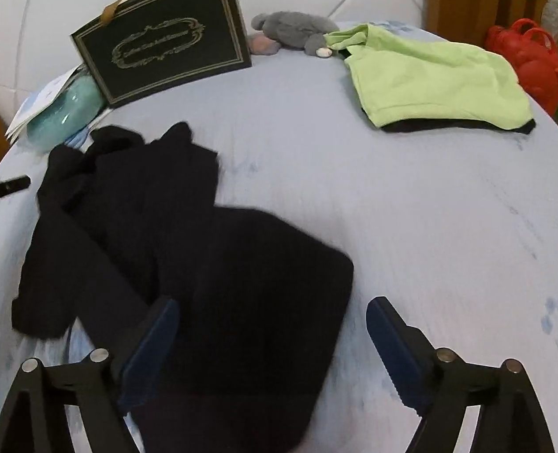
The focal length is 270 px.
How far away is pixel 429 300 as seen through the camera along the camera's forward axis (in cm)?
18.2

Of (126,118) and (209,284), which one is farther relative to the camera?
(126,118)

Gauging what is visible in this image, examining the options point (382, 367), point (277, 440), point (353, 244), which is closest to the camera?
point (277, 440)

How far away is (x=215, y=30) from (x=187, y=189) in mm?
274

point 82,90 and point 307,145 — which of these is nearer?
point 307,145

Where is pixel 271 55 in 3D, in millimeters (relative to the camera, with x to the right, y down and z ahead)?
(-11, -302, 408)

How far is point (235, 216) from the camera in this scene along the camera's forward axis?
0.741 feet

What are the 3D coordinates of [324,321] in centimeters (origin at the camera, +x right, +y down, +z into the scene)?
(3.2, 6.7, 18.2)

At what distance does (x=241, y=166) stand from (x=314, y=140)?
0.08 m

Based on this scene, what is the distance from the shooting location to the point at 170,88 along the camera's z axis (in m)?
0.40

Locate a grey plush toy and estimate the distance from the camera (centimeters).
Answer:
[295,30], 36.5 centimeters

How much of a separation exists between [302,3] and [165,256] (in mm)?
727

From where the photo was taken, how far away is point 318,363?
168 millimetres

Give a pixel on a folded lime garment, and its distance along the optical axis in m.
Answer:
[436, 76], 0.258 m

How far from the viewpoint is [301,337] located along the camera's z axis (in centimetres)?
17.7

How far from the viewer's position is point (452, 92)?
24.8 cm

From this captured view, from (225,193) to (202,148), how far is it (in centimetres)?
6.8

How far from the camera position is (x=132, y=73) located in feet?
1.18

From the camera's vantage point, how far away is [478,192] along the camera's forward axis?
0.720ft
